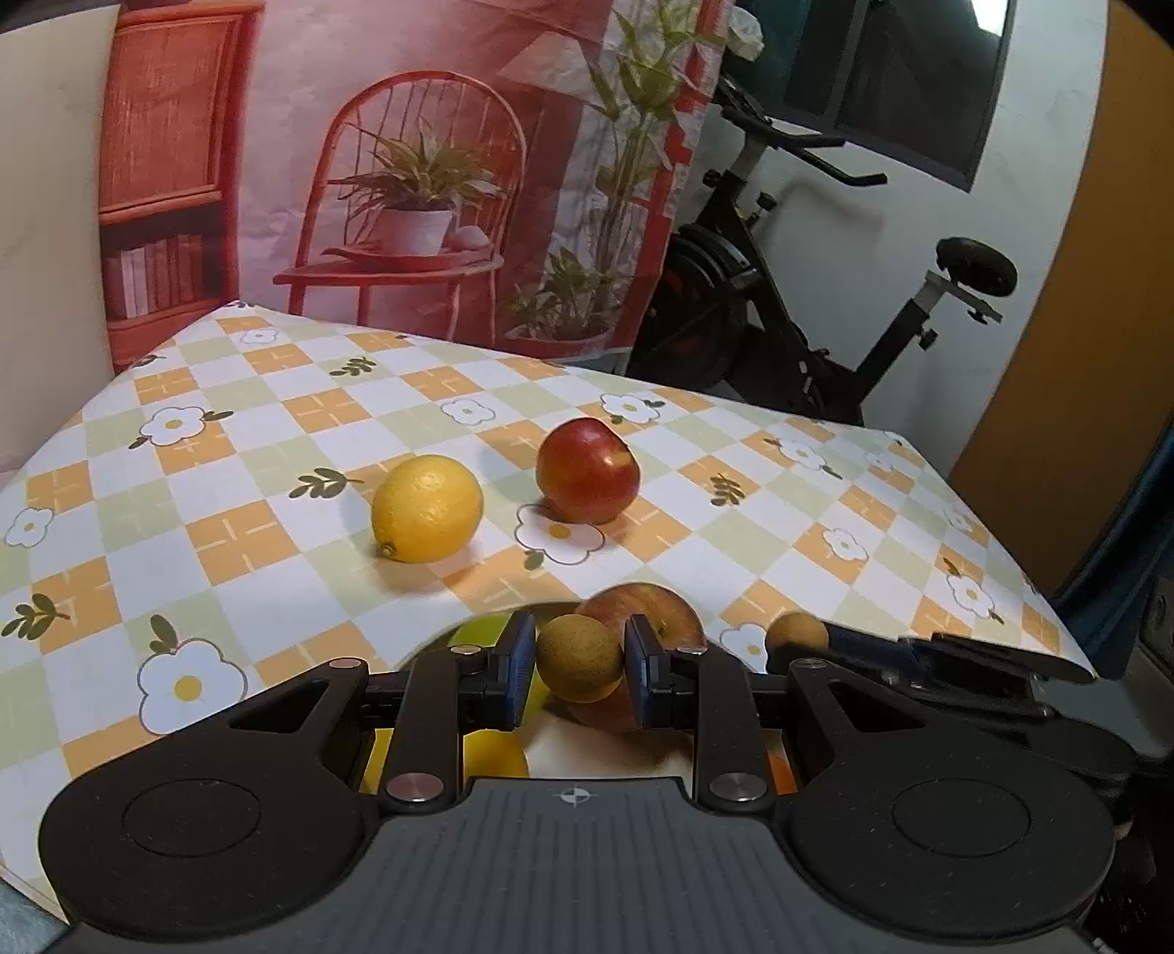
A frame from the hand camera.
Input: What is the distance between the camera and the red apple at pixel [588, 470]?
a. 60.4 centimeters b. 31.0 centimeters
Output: b
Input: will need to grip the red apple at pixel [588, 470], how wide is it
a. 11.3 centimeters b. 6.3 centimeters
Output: b
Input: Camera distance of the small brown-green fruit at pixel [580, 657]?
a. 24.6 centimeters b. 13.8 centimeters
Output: b
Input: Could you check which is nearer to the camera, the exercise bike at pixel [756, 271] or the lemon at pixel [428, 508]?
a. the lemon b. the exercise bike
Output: a
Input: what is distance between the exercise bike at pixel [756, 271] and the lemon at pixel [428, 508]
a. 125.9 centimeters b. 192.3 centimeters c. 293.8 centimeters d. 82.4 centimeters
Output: a
